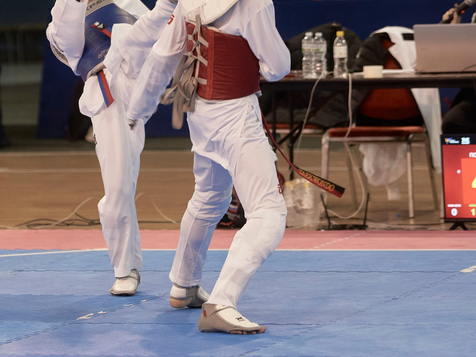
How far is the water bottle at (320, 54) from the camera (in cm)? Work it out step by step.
Endpoints: (321, 32), (320, 77)
True size ≈ 21.8 cm
Size in the image = √((321 - 320)² + (77 - 32)²) = 45 px
Focal length ≈ 3250 px
Depth = focal length · true size / size in the image = 3250 · 21.8 / 45 = 1574.4 cm
